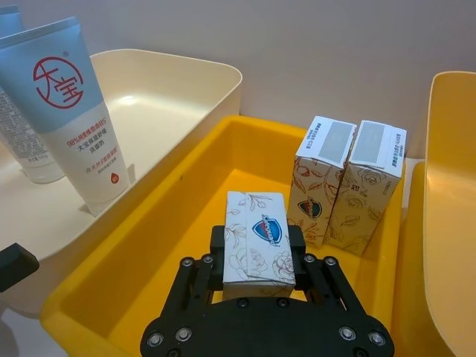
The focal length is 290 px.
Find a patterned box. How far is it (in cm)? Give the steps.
Pixel: (323, 152)
Opposite edges: (293, 173), (337, 186)
Size in the image = sqrt((337 - 293)**2 + (186 - 173)**2) = 46 px
Actual size ~ 3.3 cm
Depth = focal length * actual size / size in the image = 290 * 3.3 / 46 = 20.8 cm
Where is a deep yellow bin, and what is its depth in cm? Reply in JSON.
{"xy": [98, 314], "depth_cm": 19.5}
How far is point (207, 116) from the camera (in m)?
0.300
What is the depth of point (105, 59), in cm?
45.2
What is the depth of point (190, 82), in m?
0.444
